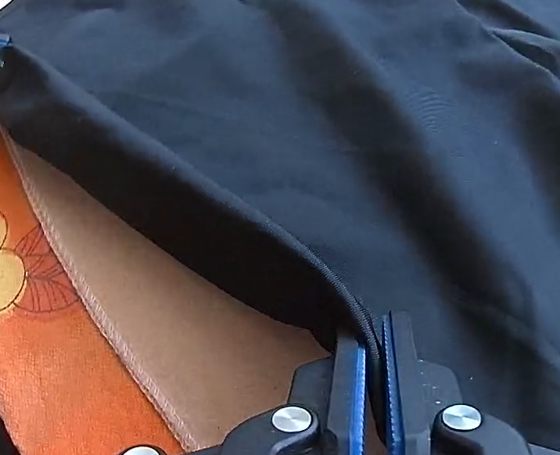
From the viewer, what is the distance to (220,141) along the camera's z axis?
0.601ft

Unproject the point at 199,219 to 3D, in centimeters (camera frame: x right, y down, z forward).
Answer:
(-2.4, -0.2, 14.2)

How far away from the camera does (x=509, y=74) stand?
0.629 feet

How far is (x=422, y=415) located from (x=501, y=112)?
0.154 meters

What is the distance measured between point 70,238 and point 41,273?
0.017m

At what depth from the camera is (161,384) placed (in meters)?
0.141

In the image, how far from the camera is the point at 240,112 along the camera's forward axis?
18.9 cm

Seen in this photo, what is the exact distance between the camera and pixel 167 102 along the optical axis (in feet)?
0.634

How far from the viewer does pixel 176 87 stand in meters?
0.197

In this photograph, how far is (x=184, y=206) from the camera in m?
0.144

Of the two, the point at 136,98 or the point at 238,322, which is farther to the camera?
the point at 136,98

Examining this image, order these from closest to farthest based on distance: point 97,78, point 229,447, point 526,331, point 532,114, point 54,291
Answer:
point 229,447
point 526,331
point 54,291
point 532,114
point 97,78

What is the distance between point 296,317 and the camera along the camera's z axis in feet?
0.463

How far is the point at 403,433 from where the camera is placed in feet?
0.244

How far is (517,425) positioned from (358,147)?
4.47 inches

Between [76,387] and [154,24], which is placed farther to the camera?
[154,24]

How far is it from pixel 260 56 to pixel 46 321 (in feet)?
0.457

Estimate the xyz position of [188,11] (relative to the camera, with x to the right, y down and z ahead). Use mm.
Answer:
(-48, -105, 219)

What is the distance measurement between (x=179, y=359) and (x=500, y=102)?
0.165 meters

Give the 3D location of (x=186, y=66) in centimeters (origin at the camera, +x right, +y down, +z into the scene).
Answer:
(-4.3, -7.0, 20.2)

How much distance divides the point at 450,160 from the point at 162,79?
0.413ft

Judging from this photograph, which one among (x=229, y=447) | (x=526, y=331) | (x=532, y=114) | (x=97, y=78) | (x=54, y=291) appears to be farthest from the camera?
(x=97, y=78)

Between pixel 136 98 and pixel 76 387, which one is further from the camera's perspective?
pixel 136 98
